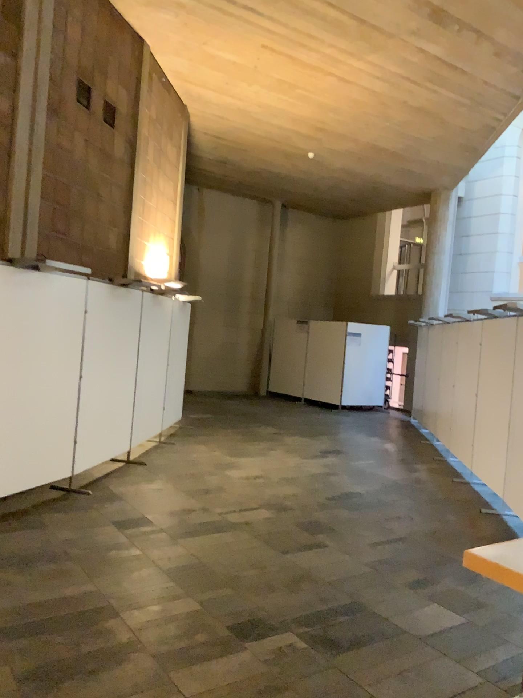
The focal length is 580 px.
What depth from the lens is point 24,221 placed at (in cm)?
486

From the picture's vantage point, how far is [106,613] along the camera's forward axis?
3072mm

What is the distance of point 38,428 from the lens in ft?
15.7

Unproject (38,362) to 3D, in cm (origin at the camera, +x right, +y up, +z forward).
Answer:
(-183, -18, 477)

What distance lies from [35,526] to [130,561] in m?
0.91

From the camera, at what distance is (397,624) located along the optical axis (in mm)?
3221

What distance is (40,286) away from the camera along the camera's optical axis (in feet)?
15.7

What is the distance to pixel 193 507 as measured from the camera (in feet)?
15.9

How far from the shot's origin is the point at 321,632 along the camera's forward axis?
121 inches

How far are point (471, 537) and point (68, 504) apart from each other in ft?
10.7

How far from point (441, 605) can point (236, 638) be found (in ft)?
4.30

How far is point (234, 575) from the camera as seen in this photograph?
365cm

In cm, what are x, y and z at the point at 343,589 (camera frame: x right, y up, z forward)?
(51, -154, 360)

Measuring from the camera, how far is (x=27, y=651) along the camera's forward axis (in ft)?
8.82

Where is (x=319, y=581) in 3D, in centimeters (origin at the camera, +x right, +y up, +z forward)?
(37, -152, 368)
